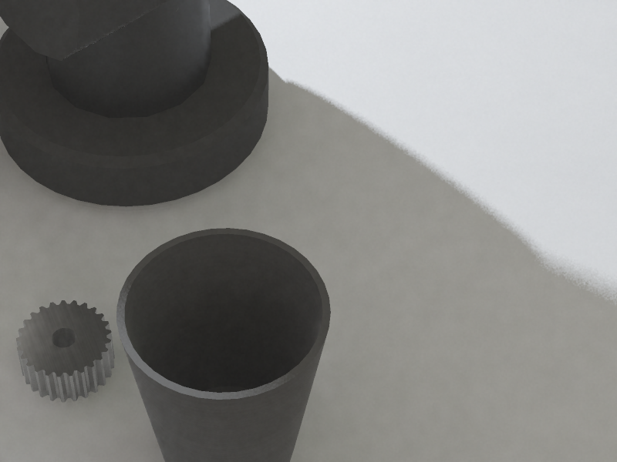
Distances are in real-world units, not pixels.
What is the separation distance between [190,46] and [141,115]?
4.1 cm

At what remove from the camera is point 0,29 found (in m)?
0.789

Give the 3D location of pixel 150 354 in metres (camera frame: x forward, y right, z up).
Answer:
(0.593, -0.064, -0.050)

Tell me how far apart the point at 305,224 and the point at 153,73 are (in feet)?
0.336

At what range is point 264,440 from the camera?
22.42 inches

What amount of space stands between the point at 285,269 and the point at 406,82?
22.0 cm

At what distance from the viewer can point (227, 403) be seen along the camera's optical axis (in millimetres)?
534

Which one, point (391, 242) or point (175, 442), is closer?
point (175, 442)

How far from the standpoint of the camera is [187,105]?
707 millimetres

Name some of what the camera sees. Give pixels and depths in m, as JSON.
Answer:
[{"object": "gear", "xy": [65, 350], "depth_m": 0.632}]

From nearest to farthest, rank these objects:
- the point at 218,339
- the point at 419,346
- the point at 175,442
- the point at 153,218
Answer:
the point at 175,442 → the point at 218,339 → the point at 419,346 → the point at 153,218

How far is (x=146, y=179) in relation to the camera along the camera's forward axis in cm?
69.2

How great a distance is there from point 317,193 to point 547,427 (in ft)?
0.544

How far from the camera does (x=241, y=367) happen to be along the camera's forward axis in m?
0.632

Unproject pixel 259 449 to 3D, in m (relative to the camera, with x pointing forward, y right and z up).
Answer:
(0.575, -0.019, -0.085)

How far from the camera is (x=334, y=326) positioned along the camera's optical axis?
66.8 cm

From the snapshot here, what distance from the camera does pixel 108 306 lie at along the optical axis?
2.205ft

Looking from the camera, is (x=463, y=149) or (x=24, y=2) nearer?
(x=24, y=2)
